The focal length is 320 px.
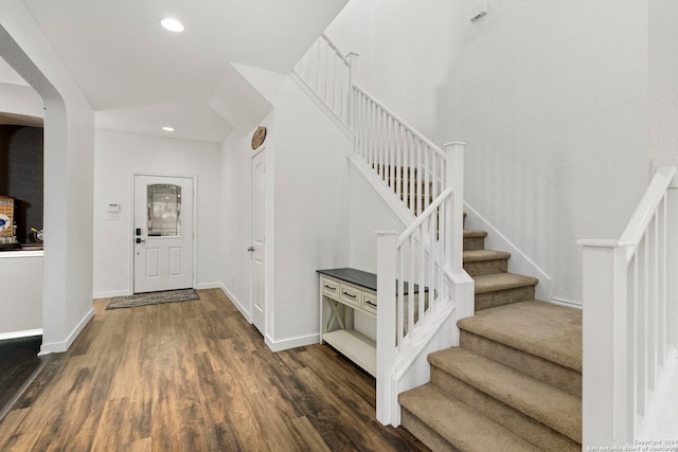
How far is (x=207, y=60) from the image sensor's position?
2971mm

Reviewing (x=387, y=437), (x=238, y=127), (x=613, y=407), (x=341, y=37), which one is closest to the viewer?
(x=613, y=407)

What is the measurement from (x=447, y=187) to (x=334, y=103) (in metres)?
1.92

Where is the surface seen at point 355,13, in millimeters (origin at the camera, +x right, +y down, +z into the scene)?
(261, -3388, 5070)

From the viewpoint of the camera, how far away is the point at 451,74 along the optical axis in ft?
11.8

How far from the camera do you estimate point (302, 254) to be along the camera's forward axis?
331cm

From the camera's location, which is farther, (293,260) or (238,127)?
(238,127)

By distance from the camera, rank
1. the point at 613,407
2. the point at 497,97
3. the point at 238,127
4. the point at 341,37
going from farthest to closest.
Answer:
1. the point at 341,37
2. the point at 238,127
3. the point at 497,97
4. the point at 613,407

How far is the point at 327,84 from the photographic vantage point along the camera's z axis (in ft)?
14.5

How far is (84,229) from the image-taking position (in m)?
3.70

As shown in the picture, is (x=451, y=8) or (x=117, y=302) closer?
(x=451, y=8)

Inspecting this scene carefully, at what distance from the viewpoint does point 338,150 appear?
11.4ft

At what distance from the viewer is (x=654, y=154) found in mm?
1554

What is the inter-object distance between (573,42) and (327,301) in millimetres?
3119

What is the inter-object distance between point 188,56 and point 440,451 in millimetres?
3549

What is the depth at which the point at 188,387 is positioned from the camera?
244cm

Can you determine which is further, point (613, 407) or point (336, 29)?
point (336, 29)

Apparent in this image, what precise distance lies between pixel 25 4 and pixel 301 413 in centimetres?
334

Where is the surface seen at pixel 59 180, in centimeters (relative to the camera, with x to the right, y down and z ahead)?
(-272, -44, 311)

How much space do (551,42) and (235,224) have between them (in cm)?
439

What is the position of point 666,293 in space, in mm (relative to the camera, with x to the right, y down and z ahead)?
(1564, 323, 1521)

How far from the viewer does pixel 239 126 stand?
4.20 meters

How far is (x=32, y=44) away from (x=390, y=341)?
333 centimetres
